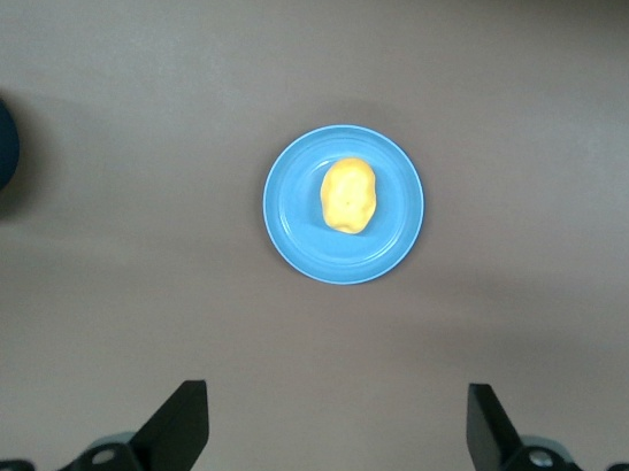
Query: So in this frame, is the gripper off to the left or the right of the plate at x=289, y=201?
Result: right
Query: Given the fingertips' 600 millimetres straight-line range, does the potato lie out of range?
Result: no
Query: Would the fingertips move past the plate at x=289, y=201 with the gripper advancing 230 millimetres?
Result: no
